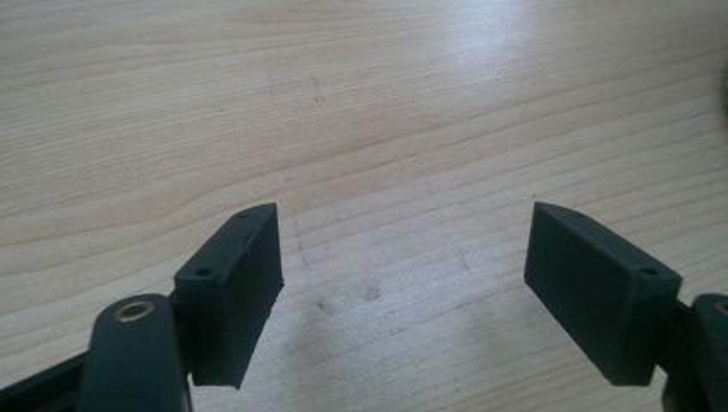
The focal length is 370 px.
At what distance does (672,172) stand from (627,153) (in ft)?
0.059

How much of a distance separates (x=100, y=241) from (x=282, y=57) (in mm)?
115

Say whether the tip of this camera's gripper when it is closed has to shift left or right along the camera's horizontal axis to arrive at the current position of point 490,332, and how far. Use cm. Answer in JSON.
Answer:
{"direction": "right", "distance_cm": 3.1}

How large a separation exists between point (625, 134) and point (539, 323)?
0.315 ft

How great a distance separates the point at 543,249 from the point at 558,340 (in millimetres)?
48

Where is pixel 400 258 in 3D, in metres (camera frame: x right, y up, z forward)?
(0.014, -0.019, 0.135)

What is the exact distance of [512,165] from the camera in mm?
153

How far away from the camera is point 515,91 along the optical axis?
0.564 feet

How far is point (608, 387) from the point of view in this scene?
0.375 ft

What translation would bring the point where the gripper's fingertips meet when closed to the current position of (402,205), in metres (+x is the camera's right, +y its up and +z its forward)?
(0.005, 0.007, 0.033)

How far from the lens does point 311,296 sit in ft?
0.423

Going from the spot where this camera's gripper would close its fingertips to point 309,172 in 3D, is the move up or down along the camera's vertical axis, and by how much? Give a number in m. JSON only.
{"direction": "up", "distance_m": 0.020}

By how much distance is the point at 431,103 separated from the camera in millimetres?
169

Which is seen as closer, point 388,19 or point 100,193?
point 100,193

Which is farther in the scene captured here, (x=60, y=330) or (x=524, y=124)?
(x=524, y=124)

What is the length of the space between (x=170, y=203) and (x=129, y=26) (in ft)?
0.395

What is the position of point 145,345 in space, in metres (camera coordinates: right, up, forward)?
(-0.032, -0.021, 0.055)

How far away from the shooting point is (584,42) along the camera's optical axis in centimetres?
18.7

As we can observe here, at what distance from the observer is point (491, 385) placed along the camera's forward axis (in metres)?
0.115

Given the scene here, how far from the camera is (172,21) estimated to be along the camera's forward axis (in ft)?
0.659

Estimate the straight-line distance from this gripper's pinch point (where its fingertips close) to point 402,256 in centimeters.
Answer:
2.6

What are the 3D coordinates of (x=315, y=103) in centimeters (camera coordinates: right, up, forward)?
(-2.2, 4.6, 17.0)

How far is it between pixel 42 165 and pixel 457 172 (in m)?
0.175

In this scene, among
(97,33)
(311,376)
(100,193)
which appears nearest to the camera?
(311,376)

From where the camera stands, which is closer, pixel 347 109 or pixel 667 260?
pixel 667 260

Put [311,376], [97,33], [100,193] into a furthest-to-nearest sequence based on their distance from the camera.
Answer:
[97,33] > [100,193] > [311,376]

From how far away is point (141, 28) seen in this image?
199mm
